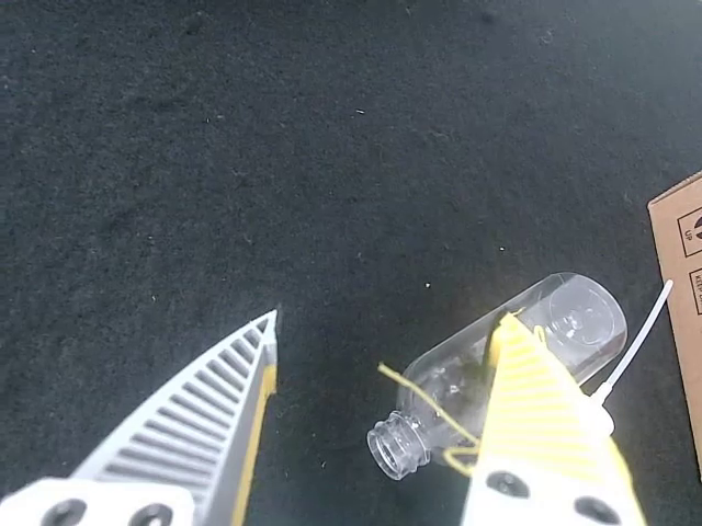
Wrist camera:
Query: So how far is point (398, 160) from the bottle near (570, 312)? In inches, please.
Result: 4.1 inches
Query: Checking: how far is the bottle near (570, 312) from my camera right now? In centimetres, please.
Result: 18.7 centimetres
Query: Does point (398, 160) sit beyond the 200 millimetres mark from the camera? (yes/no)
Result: yes
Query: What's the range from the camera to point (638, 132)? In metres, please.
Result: 0.298 metres
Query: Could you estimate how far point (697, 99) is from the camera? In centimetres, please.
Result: 32.7 centimetres
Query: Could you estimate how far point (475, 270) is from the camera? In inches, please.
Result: 8.9 inches
